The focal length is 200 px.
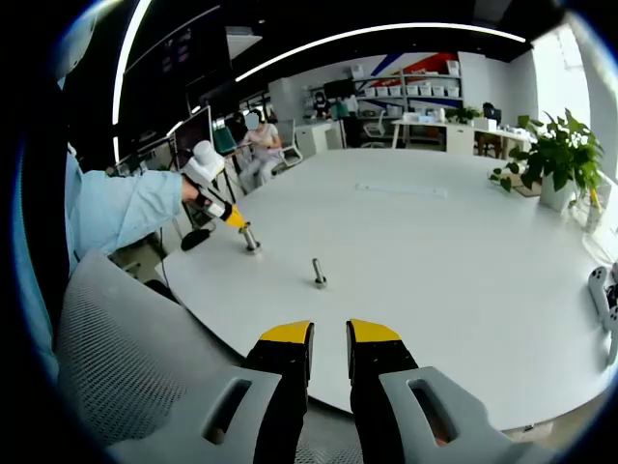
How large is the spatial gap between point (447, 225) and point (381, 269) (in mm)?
210

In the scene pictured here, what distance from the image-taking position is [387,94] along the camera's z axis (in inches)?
164.96

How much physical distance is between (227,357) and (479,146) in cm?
372.9

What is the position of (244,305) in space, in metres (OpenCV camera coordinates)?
(-0.139, 0.135, 0.330)

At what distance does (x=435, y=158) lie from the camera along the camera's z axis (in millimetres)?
844

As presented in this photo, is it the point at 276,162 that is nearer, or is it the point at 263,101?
the point at 276,162

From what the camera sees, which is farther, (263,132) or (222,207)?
(263,132)

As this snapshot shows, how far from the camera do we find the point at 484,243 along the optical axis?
1.099 feet

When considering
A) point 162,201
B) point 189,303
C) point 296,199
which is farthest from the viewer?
point 296,199

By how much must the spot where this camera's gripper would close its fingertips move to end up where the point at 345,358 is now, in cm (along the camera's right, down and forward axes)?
(1.8, 11.0, 9.9)

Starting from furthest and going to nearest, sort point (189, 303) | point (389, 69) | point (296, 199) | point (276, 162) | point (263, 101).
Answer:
point (263, 101)
point (389, 69)
point (276, 162)
point (296, 199)
point (189, 303)

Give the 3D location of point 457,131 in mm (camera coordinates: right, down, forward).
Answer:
(1818, -1330, 2074)

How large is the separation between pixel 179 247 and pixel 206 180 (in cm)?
38.0

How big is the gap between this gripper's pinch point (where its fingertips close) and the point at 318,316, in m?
0.182

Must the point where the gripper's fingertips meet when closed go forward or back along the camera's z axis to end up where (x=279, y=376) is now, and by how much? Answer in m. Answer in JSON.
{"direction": "back", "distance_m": 0.070}

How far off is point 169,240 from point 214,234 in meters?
1.846

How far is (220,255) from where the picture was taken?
0.478 m

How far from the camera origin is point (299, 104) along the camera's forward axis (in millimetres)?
5565

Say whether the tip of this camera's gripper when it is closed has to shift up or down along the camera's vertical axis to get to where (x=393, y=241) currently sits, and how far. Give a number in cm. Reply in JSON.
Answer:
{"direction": "up", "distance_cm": 3.3}

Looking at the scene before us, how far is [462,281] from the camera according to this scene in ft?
0.914

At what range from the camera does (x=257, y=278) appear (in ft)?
1.266

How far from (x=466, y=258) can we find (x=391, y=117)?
16.671 ft

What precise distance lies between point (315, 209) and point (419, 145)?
4.218 metres

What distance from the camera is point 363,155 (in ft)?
3.373

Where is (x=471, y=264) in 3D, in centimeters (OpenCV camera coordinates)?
(27.7, 6.3, 30.1)

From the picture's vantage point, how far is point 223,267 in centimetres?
43.5

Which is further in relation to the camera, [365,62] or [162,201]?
[365,62]
